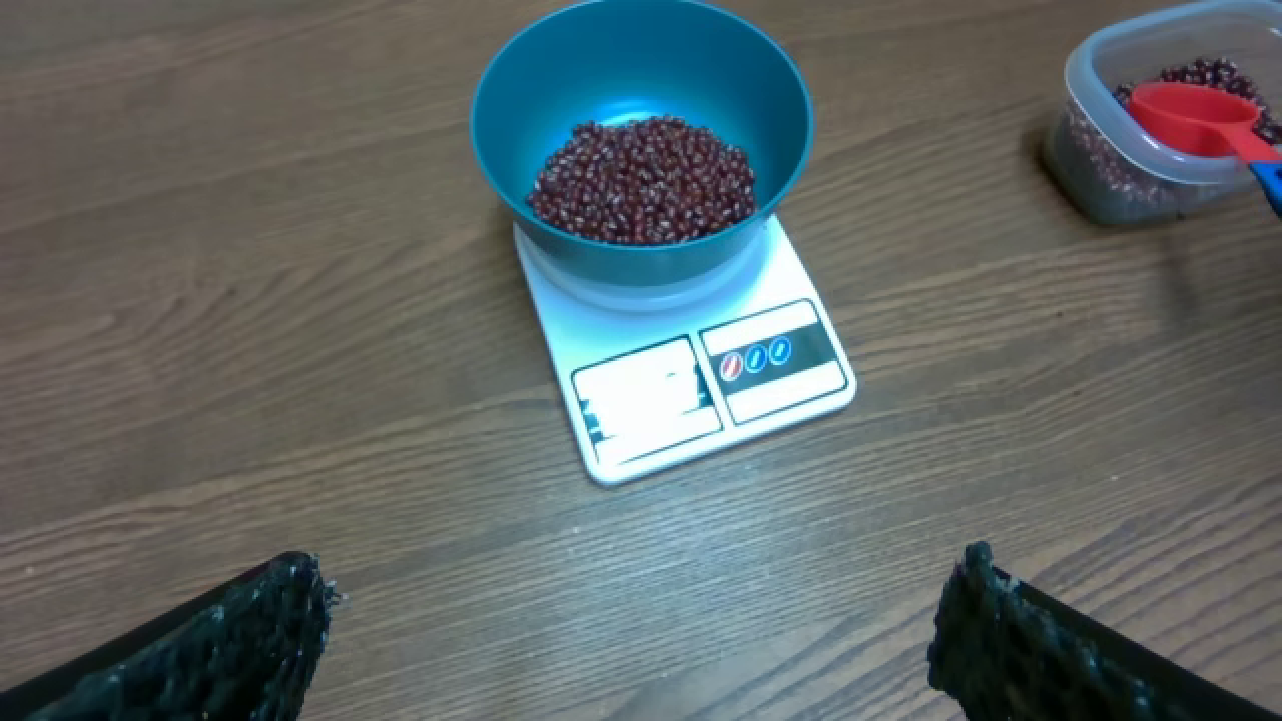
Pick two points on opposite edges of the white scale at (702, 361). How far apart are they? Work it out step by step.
Actual size ~ 15.1 cm
Edge pixels: (553, 360), (806, 276)
Size in pixels = sqrt((806 - 553)**2 + (360 - 276)**2) = 267 px
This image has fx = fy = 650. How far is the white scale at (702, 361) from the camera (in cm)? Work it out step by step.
Depth = focal length * actual size / size in pixels = 650 * 15.1 / 267 = 36.8 cm
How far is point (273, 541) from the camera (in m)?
0.329
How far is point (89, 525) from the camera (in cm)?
33.2
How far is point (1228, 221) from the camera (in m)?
0.420
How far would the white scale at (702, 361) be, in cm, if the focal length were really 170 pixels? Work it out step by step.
Depth = focal length * actual size / size in pixels = 170 * 15.1 / 267 = 9.6 cm
